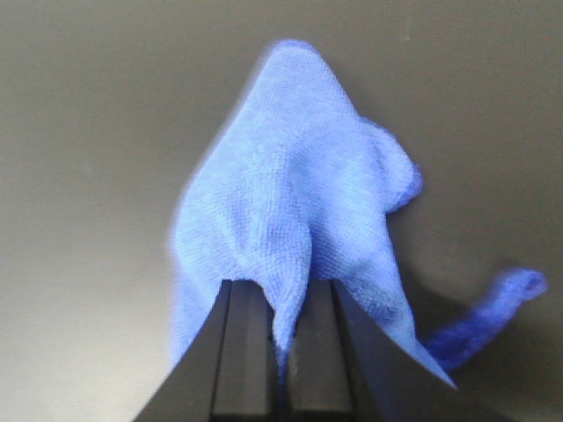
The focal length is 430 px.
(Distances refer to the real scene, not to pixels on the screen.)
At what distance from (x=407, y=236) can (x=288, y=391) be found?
84 mm

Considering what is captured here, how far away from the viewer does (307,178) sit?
13.1cm

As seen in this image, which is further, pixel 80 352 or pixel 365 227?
pixel 80 352

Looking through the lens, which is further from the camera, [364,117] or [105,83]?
[105,83]

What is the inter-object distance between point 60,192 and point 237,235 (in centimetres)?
9.6

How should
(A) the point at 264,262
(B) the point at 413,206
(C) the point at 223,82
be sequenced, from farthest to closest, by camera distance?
(C) the point at 223,82 → (B) the point at 413,206 → (A) the point at 264,262

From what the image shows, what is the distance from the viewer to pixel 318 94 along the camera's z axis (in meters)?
0.153

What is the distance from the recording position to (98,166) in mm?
175

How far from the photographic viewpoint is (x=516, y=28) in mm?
166

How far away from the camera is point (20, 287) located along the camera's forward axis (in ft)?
0.534

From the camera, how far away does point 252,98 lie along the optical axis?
0.153 m

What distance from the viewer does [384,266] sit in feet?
0.412

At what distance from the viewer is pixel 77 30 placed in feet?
0.656

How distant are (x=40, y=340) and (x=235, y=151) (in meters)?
0.098

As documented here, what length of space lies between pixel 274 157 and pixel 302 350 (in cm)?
6.1

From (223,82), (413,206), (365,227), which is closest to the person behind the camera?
(365,227)

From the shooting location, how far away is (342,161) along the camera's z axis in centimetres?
14.1

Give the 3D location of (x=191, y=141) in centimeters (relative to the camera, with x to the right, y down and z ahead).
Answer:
(-3.5, -2.2, 17.2)

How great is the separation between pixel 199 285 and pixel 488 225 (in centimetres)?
9.5

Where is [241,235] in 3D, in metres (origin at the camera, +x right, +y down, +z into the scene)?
(-0.011, 0.010, 0.116)

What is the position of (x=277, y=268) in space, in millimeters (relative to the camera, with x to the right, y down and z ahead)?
(-1, 17, 104)

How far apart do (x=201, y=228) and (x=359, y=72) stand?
0.297 feet

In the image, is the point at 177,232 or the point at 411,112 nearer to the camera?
the point at 177,232
